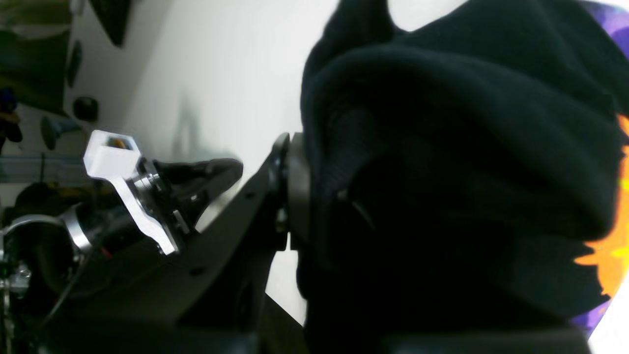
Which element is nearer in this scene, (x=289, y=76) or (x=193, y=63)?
(x=289, y=76)

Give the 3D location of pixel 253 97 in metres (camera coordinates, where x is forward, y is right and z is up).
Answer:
(0.338, -0.077, 0.101)

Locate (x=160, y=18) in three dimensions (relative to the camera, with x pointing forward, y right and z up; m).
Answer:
(0.484, -0.280, 0.288)

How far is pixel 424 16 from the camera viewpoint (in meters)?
0.217

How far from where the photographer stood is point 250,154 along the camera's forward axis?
34.1 centimetres

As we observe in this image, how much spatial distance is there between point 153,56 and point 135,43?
0.096 m

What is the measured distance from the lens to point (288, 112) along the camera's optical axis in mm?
304

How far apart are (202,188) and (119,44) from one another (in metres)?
0.509

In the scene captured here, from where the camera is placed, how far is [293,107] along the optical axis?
0.300m

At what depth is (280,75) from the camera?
31.2cm

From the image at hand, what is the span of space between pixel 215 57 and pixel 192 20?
0.101 m

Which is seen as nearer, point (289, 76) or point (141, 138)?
point (289, 76)

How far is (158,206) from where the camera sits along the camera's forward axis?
29.9cm

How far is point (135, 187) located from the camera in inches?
11.51

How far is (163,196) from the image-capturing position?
0.992ft

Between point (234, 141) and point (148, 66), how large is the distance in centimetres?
30.9
